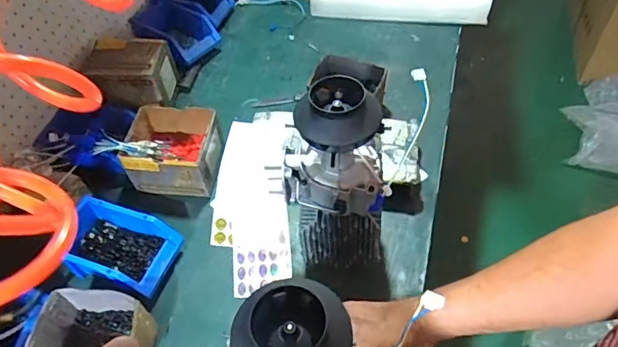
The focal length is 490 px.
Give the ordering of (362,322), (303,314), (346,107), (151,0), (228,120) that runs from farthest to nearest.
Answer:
(151,0) → (228,120) → (346,107) → (362,322) → (303,314)

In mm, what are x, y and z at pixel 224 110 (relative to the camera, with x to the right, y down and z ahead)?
(-181, -136, 1044)

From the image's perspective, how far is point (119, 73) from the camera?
929 millimetres

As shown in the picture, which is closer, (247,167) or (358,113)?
(358,113)

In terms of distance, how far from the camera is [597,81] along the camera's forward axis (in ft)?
6.668

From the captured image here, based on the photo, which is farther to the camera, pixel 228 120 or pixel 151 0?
pixel 151 0

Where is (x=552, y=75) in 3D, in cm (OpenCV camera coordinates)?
(103.8, -41.7, 207.4)

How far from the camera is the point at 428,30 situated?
1183mm

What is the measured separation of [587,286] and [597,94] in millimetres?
1909

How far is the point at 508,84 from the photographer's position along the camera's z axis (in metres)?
2.111

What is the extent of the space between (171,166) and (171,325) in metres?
0.264

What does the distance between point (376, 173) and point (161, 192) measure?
44.9 centimetres

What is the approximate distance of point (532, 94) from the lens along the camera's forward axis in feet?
6.823

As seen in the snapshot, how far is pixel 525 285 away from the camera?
1.415ft

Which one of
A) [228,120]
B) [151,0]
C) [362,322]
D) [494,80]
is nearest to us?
[362,322]

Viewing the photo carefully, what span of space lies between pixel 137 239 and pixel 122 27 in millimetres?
524

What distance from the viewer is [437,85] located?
1068 mm

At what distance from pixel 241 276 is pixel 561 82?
71.48 inches

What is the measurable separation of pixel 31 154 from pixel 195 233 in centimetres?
30.7

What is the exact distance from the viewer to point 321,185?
63.7cm

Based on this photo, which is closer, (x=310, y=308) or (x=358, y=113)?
(x=310, y=308)

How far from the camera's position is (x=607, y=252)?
38.9cm

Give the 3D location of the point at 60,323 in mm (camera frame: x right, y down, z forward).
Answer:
(-375, 227, 736)
